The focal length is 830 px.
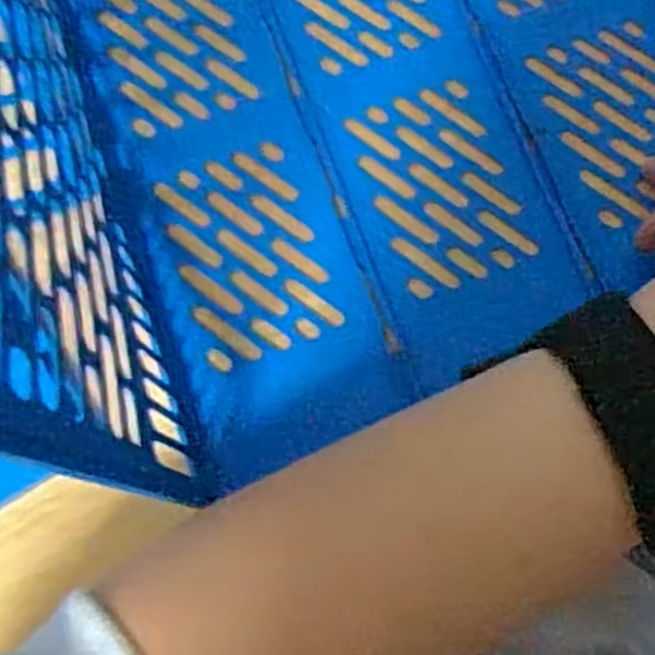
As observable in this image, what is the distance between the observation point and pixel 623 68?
1.090ft

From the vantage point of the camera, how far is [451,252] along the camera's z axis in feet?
1.052

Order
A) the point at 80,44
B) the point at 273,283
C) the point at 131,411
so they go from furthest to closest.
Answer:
1. the point at 80,44
2. the point at 273,283
3. the point at 131,411

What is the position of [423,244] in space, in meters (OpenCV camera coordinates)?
(0.038, -0.032, 0.322)

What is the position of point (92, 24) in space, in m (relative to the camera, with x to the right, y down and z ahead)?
(-0.096, -0.126, 0.366)

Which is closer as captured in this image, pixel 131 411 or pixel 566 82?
pixel 131 411

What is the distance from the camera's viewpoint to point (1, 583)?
304 millimetres

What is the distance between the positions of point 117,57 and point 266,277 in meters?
0.117

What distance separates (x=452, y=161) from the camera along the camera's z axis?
0.329 metres

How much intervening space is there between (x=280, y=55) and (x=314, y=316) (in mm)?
114

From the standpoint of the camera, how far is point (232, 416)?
1.010 feet

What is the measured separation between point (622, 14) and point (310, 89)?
0.442 feet

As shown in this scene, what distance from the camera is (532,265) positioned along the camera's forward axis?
31.4 cm

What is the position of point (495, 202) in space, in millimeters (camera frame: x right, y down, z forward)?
(67, -49, 323)

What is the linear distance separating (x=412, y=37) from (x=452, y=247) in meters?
0.094

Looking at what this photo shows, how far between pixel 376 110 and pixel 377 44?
3.0cm

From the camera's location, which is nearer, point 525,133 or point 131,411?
point 131,411

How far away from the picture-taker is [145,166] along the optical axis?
1.128 ft

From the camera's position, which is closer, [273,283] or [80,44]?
[273,283]

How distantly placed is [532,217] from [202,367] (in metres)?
0.139

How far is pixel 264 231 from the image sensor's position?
33.2 centimetres

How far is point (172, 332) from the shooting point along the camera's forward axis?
1.061 ft

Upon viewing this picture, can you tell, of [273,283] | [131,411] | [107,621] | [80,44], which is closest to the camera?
[107,621]
